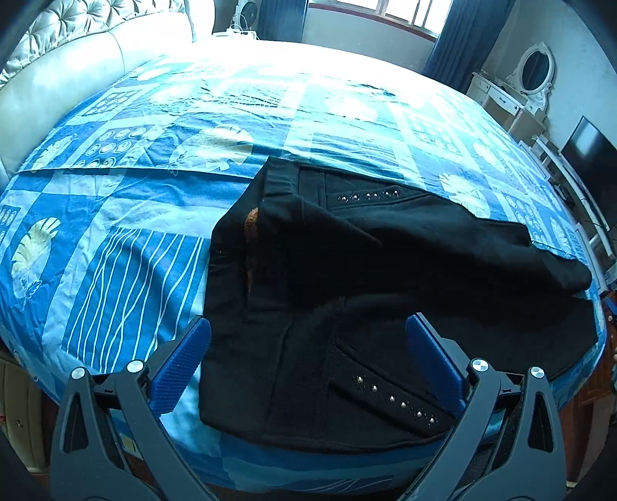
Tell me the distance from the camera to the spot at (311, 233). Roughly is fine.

7 inches

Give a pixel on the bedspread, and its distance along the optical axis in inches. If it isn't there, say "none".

(127, 239), 8 inches

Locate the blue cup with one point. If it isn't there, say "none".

none

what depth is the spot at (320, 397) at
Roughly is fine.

5 inches

